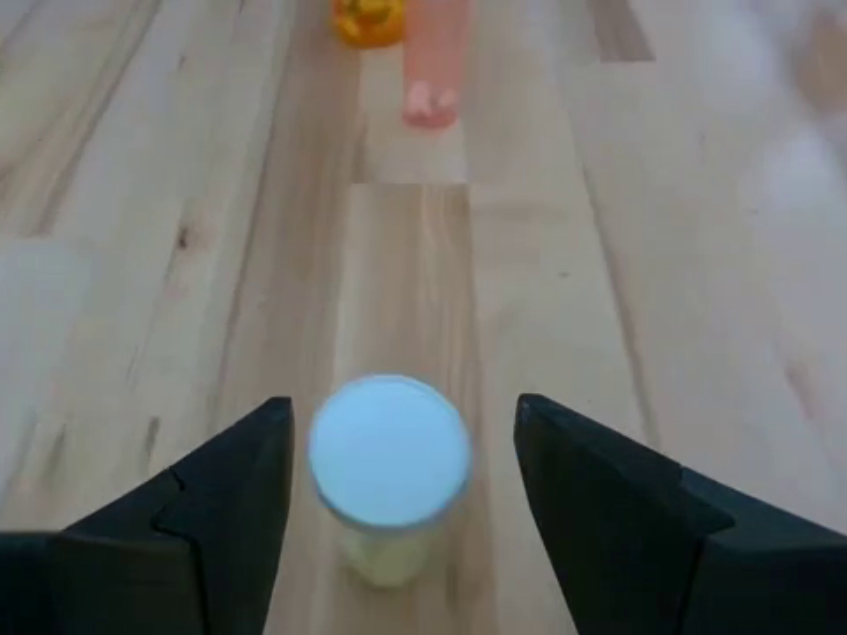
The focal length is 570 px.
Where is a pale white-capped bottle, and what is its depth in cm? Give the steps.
Location: (389, 463)
Endpoints: (324, 505), (470, 443)
Size in pixels = √((470 - 324)² + (505 - 443)²) = 159 px
True size ≈ 2.6 cm
Distance = focal length · true size / size in pixels = 570 · 2.6 / 159 = 9.3 cm
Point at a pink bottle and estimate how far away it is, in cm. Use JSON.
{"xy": [433, 71], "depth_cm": 21.7}
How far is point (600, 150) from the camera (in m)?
0.221
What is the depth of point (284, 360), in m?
0.175
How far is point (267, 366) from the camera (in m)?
0.174
